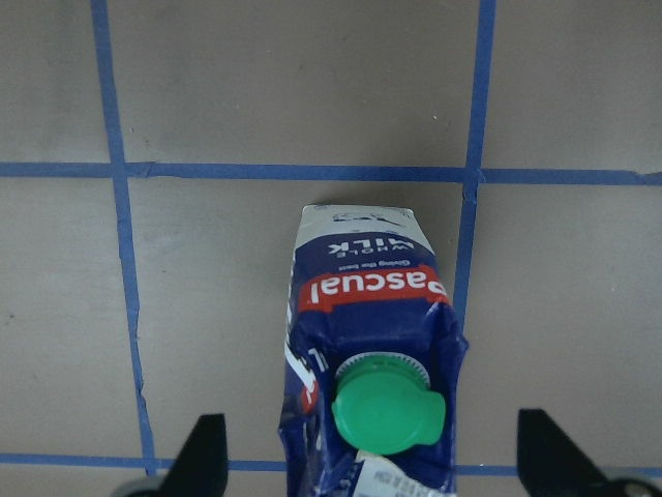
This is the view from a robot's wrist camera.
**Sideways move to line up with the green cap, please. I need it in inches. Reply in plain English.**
Approximately 0.2 in right.

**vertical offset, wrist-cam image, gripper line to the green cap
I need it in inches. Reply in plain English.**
Jog 0.3 in up.

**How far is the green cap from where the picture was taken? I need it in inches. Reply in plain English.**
Approximately 5.9 in.

